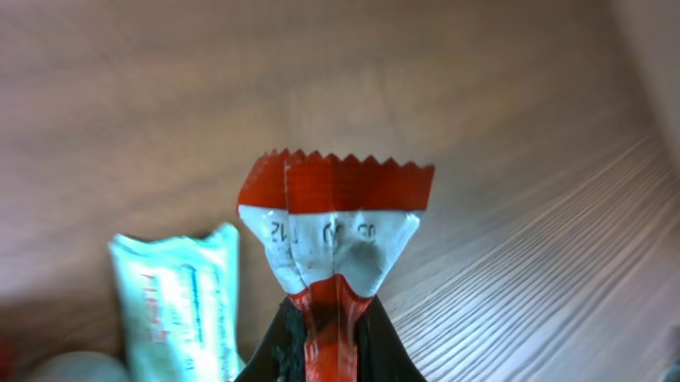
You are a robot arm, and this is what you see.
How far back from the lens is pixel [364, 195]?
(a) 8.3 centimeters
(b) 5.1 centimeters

(a)

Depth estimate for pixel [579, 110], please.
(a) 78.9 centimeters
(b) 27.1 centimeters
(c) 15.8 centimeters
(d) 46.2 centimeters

(d)

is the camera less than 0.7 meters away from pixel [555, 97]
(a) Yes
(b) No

(a)

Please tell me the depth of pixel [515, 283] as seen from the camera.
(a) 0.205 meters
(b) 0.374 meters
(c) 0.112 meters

(b)

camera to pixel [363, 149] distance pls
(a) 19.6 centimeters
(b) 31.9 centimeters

(b)

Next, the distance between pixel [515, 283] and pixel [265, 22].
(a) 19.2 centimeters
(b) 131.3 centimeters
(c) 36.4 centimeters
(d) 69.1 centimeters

(c)

